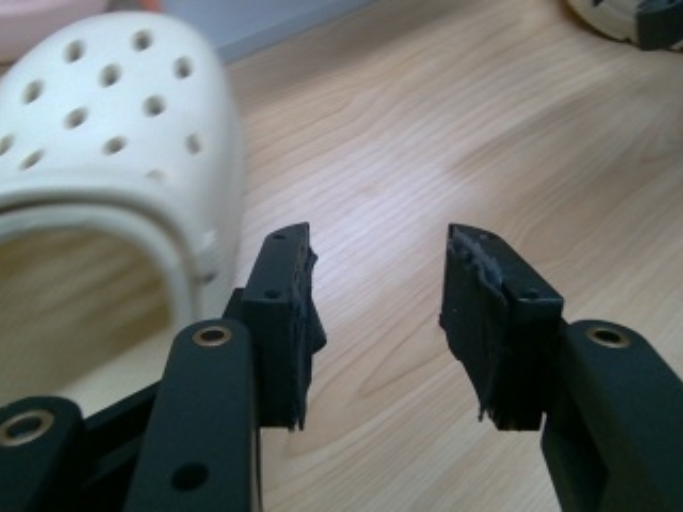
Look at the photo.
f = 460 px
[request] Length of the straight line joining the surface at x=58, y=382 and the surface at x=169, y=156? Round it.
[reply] In the real scene, the surface at x=58, y=382 and the surface at x=169, y=156 are separated by 10 centimetres, point to point.
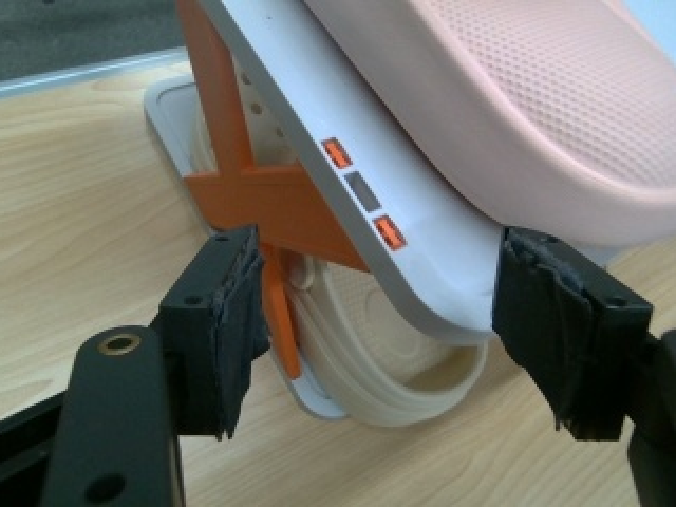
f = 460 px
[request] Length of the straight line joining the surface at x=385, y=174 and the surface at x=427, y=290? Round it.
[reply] In the real scene, the surface at x=385, y=174 and the surface at x=427, y=290 are separated by 3 centimetres, point to point.
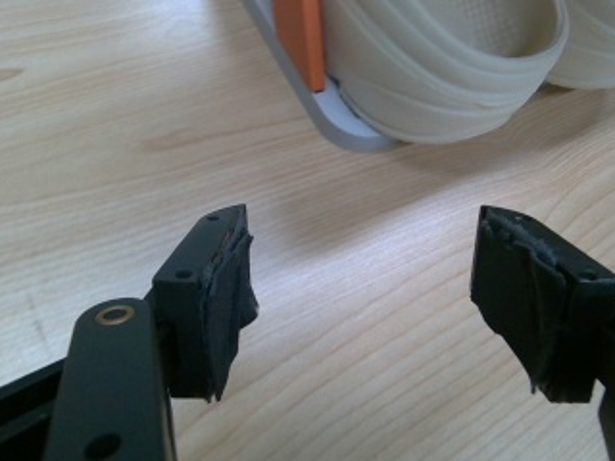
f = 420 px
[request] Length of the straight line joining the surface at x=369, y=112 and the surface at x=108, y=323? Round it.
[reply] In the real scene, the surface at x=369, y=112 and the surface at x=108, y=323 are separated by 14 centimetres, point to point.
